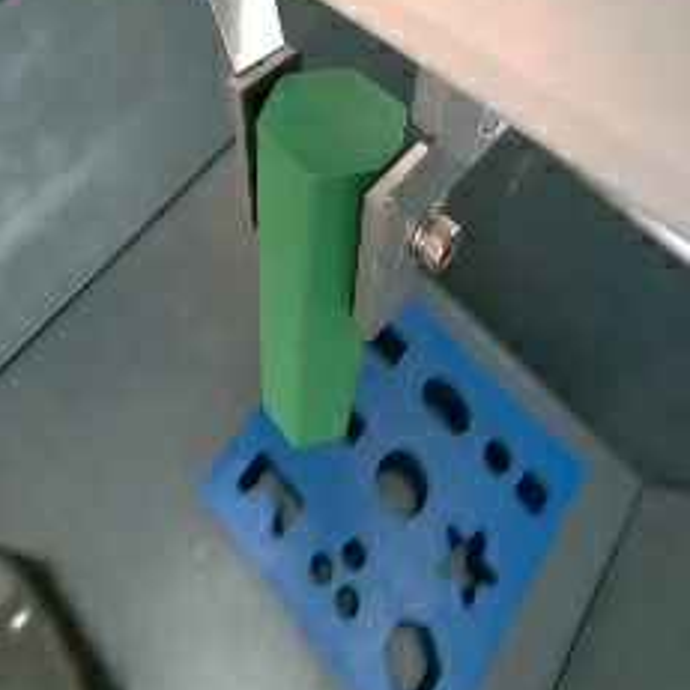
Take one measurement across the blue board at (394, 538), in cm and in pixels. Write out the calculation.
True size ≈ 24.1 cm
Endpoints: (290, 614), (546, 428)
Size in the image = √((546 - 290)² + (614 - 428)²) = 316 px
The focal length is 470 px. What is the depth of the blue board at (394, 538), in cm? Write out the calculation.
Depth = focal length · true size / size in the image = 470 · 24.1 / 316 = 35.8 cm
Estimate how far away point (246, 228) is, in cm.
52.6
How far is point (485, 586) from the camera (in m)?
0.354
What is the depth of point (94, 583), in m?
0.406
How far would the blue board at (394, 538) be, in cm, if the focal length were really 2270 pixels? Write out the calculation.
Depth = focal length · true size / size in the image = 2270 · 24.1 / 316 = 173.1 cm
